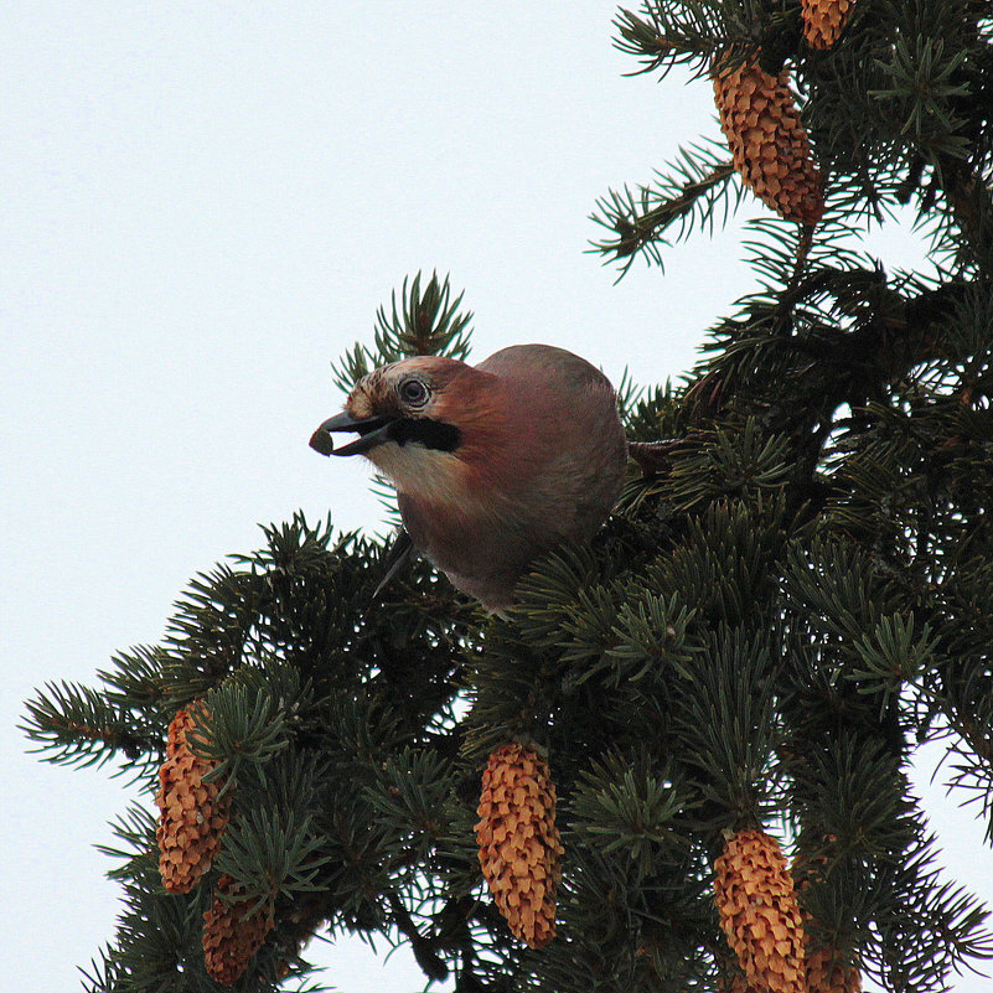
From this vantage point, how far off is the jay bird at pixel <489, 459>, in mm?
About 795 mm
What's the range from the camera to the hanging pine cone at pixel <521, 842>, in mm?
About 641 mm
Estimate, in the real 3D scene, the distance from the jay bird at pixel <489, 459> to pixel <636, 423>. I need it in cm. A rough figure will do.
About 10 cm
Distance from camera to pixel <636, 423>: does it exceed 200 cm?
No
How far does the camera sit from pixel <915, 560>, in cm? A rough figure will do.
About 67 cm
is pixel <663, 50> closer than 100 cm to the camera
Yes
